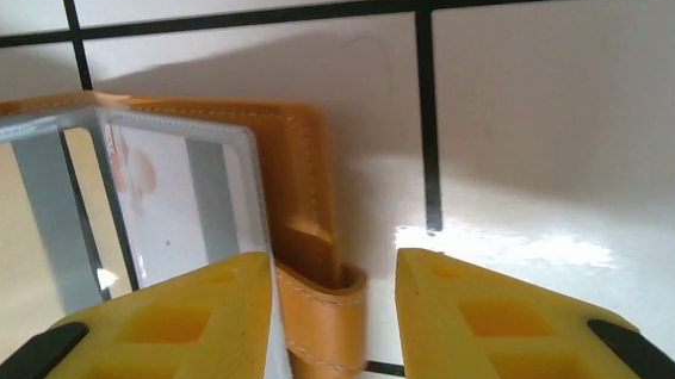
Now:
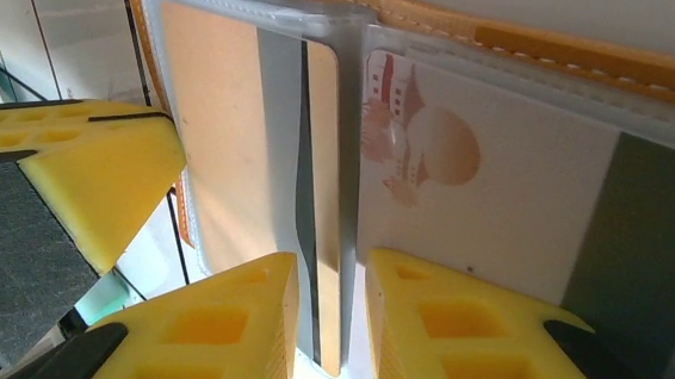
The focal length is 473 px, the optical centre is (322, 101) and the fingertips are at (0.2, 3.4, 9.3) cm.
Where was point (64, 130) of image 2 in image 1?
out of view
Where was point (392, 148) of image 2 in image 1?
[126, 180]
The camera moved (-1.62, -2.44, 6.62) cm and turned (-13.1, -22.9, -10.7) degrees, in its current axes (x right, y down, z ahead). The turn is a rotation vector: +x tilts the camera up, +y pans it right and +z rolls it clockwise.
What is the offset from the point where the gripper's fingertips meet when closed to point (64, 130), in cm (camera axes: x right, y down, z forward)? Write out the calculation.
Same point in image 1: out of view, so can't triangulate
Depth ≈ 12.4 cm
Right of the camera = (x - centre x) × depth / focal length = (64 - 322) × 12.4 / 473 = -6.8 cm
Down from the camera = (y - centre y) × depth / focal length = (130 - 101) × 12.4 / 473 = 0.8 cm
Offset = (right, down, depth) - fingertips = (-6.8, 0.8, 12.4) - (0.2, 3.4, 9.3) = (-7.0, -2.6, 3.1) cm
Between the fingers? no
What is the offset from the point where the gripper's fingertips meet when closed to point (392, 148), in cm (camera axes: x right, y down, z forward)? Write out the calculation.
Same point in image 1: (126, 180)
Lens distortion: small
Without the rotation = (126, 180) rotated by (13.1, 22.9, 10.7) degrees = (325, 51)
Disparity in y = 51 - 148 = -97 px
Pixels from centre = 51 - 101 = -50 px
Depth = (focal length × move down - pixels from centre × move ahead) / disparity = (473 × (-2.44) - (-50) × 6.62) / (-97) = (-1154.12 - (-331)) / (-97) = -823.12 / (-97) = 8.5 cm
Right of the camera = (x - centre x) × depth / focal length = (392 - 322) × 8.5 / 473 = 1.3 cm
Down from the camera = (y - centre y) × depth / focal length = (148 - 101) × 8.5 / 473 = 0.8 cm
Offset = (right, down, depth) - fingertips = (1.3, 0.8, 8.5) - (0.2, 3.4, 9.3) = (1.1, -2.6, -0.8) cm
Between the fingers? no
